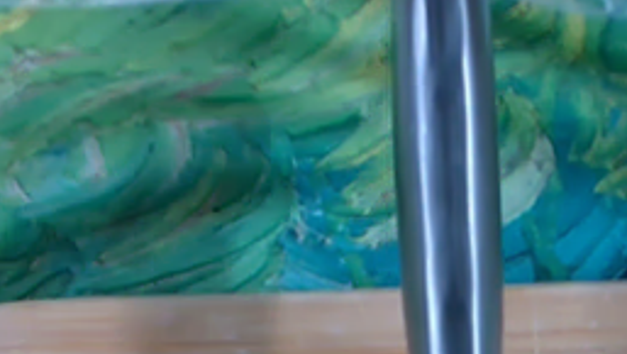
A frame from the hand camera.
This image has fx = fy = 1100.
1. Distance of the spot at pixel (6,203) from the lens, in inches?
Somewhere near 13.1 inches.
2. Could you estimate how far the spot at pixel (296,52) is from the camera, in inches?
Close to 13.2 inches.
3. Tell me the distance from the camera to the spot at pixel (150,172). Report lengths in inches.
The camera is 13.0 inches from the spot at pixel (150,172).
4. What's the 3D distance the spot at pixel (6,203) to the spot at pixel (237,318), in inches?
Around 2.7 inches, point to point.
5. What depth does the camera see the spot at pixel (203,323) at, in inches?
The depth is 12.2 inches.
6. Say the depth of the spot at pixel (284,238). Report lengths in inches.
About 12.9 inches from the camera.
7. How far does the camera sit from the spot at pixel (169,208), in inches?
That's 13.0 inches.
